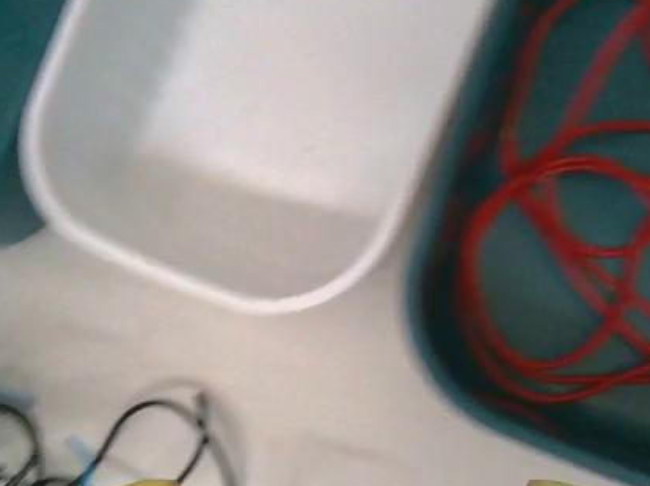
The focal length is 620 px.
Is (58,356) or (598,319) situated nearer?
(598,319)

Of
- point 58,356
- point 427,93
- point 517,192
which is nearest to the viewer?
point 517,192

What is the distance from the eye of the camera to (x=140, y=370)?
303 mm

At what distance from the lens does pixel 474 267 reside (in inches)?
10.52

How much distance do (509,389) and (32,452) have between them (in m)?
0.24

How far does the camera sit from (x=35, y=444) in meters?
0.31

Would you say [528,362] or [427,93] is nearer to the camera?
[528,362]

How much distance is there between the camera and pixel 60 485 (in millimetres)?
301

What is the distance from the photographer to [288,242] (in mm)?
292

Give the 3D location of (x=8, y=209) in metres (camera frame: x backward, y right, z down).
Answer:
(-0.283, -0.142, -0.015)

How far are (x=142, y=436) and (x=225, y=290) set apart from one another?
0.11 metres

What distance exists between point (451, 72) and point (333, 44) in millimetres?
59

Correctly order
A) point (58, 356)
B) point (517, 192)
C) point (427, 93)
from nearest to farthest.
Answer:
point (517, 192) < point (427, 93) < point (58, 356)

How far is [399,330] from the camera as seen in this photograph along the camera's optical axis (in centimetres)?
27.6

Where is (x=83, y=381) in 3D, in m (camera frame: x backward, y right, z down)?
(-0.309, -0.121, 0.070)

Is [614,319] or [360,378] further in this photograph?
[360,378]

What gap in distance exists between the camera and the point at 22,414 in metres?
0.31

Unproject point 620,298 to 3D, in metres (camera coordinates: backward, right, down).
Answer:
(-0.251, 0.123, 0.023)

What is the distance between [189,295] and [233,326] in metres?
0.03

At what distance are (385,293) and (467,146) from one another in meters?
0.08

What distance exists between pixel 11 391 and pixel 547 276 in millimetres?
271

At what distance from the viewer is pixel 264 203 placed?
298 millimetres

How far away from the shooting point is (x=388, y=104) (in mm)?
292
